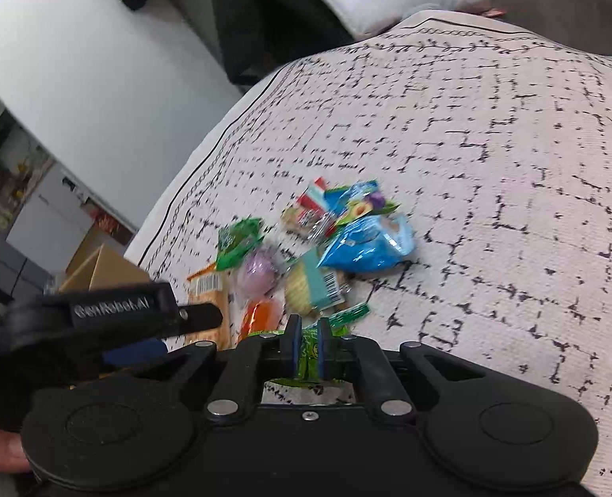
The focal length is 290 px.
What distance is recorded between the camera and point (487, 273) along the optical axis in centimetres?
14.8

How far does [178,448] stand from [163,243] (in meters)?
0.394

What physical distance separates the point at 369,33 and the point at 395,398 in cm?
50.7

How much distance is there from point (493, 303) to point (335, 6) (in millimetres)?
495

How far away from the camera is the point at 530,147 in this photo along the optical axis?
0.169 meters

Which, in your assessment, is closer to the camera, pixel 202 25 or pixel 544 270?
pixel 544 270

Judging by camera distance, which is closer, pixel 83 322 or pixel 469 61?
pixel 83 322

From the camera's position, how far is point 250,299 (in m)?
0.231

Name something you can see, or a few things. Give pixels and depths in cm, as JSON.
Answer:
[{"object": "bedspread", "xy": [500, 188], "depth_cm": 17.0}]

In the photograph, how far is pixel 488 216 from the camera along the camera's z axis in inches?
6.51

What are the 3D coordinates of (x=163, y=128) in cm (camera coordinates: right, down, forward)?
(-67.8, -57.2, 121.3)

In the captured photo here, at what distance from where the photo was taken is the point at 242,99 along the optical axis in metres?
0.517

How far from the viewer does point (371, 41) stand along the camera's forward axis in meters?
0.363

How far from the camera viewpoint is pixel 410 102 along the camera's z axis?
272 mm

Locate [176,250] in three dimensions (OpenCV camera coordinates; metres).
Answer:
(-0.168, 0.003, 0.358)

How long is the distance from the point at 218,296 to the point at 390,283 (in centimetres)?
14.2

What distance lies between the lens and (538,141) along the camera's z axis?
6.57 inches

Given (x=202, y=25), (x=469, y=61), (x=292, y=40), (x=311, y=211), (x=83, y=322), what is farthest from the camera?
(x=202, y=25)
